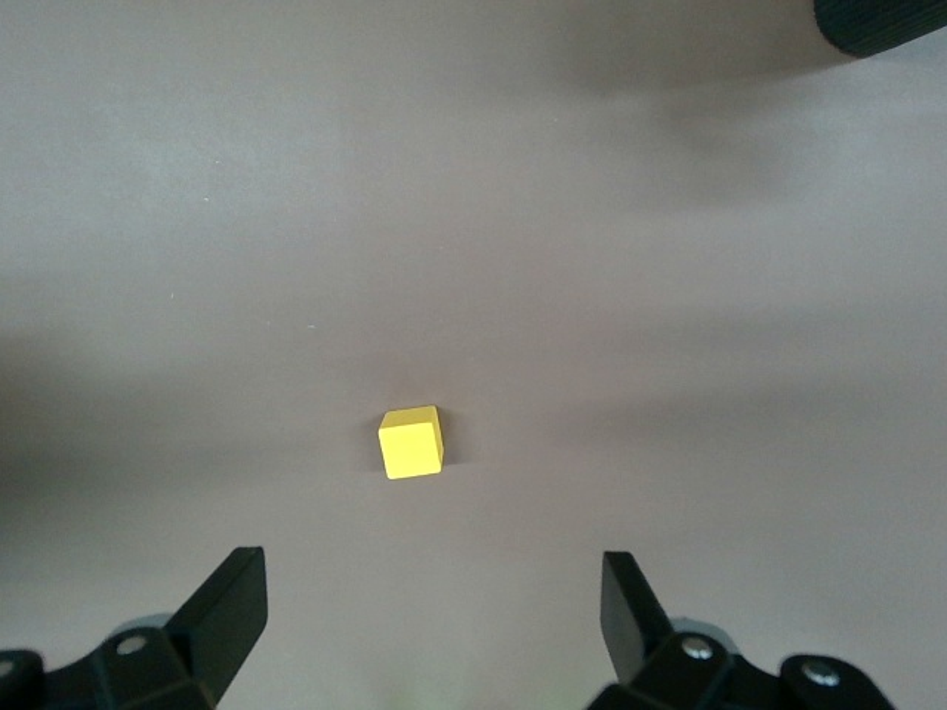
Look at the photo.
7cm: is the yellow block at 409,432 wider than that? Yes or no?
no
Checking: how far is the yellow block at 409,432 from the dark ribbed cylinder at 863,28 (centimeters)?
47.3
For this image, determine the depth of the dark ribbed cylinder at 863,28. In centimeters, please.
42.7
